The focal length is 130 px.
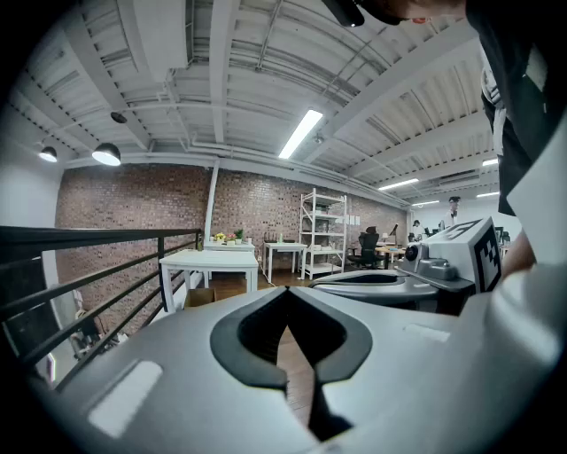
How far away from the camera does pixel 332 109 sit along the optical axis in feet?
5.503

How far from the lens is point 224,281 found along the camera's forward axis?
7.647 feet

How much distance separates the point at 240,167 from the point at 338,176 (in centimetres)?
258.1

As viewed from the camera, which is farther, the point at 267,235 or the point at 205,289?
the point at 267,235

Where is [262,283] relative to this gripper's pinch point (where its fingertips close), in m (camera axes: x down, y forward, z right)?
(1.021, 2.350, -0.465)

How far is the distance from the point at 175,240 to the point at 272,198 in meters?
2.389

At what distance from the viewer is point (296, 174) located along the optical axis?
11.151ft

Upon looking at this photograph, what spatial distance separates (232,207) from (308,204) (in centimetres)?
192.3

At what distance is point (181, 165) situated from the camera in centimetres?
240.9

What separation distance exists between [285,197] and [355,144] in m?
2.051

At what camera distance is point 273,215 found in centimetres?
319.1

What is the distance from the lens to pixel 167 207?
2.337 meters

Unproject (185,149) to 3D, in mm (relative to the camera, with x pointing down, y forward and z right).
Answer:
(-1647, 2173, -2107)

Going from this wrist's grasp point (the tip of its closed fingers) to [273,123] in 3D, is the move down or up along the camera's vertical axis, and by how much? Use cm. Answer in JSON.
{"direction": "up", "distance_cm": 196.4}

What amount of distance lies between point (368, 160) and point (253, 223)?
325.5cm

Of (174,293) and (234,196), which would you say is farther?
(234,196)

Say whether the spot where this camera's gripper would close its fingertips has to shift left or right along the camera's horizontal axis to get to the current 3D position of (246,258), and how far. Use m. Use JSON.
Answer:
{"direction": "left", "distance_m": 0.391}

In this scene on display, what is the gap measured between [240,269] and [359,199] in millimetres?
4586

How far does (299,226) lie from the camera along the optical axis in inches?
134.91

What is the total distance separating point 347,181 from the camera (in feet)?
12.399

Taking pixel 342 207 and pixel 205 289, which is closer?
pixel 205 289

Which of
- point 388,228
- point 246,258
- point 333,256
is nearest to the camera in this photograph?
point 246,258

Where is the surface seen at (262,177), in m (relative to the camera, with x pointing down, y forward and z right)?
(-1.219, 3.105, -0.572)

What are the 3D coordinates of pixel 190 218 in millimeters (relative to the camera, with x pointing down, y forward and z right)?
(-202, 2534, -2061)

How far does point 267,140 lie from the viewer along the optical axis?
2.559 m

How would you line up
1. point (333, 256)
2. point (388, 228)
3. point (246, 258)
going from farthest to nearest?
point (388, 228)
point (333, 256)
point (246, 258)

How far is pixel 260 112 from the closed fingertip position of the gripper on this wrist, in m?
2.638
